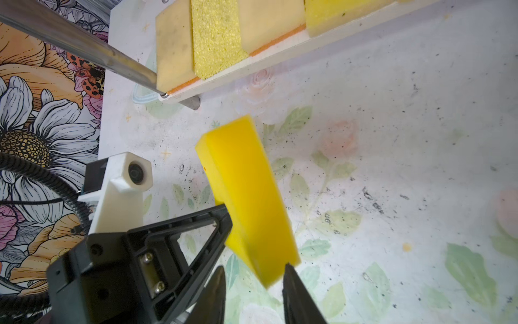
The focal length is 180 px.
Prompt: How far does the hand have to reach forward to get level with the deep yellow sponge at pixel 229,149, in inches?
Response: 1.6 in

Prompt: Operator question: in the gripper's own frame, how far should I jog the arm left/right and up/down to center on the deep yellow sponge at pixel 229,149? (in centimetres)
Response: 1.6 cm to the left; 4.9 cm up

